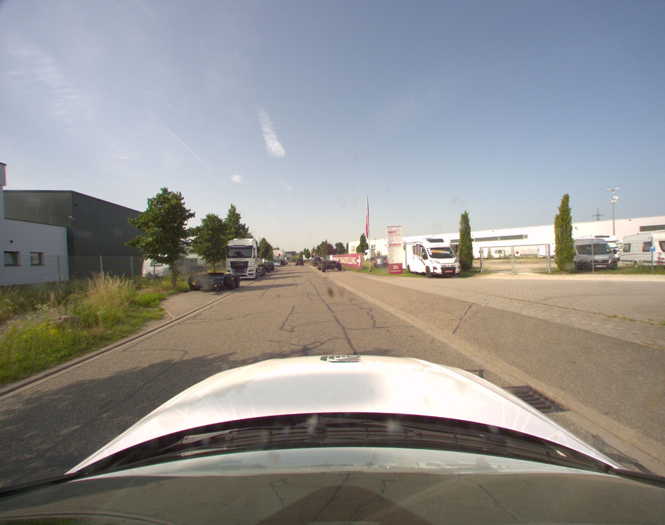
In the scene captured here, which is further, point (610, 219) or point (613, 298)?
point (610, 219)

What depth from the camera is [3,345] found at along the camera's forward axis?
444 centimetres

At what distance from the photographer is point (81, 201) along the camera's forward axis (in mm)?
24414

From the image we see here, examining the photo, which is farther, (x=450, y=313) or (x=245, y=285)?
(x=245, y=285)

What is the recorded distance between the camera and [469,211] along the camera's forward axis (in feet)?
66.5

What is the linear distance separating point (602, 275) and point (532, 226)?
65283 mm

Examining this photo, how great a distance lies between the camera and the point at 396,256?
20.9 meters

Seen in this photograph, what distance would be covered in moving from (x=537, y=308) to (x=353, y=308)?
496 centimetres

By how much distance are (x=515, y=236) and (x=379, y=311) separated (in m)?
79.1

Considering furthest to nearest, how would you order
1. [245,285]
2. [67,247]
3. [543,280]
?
[67,247], [245,285], [543,280]

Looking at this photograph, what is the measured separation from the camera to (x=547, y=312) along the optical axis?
19.9 ft

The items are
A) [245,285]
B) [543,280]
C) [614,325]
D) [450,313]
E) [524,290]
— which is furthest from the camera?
[245,285]

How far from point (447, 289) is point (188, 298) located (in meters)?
12.0

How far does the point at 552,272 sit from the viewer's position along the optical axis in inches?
679

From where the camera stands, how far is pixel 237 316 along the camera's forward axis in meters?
7.47

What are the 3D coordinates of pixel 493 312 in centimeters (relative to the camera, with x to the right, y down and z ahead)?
(396, 129, 629)

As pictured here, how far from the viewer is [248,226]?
2924cm

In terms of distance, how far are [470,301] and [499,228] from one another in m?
76.9

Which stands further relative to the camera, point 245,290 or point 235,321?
point 245,290

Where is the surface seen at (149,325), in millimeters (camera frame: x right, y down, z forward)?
(-5073, 1724, 6715)

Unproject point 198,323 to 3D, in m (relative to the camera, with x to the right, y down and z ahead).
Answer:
(-3.83, 1.69, 6.87)

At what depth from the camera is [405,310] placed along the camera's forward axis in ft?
24.0

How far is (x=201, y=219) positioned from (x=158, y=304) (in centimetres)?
1349
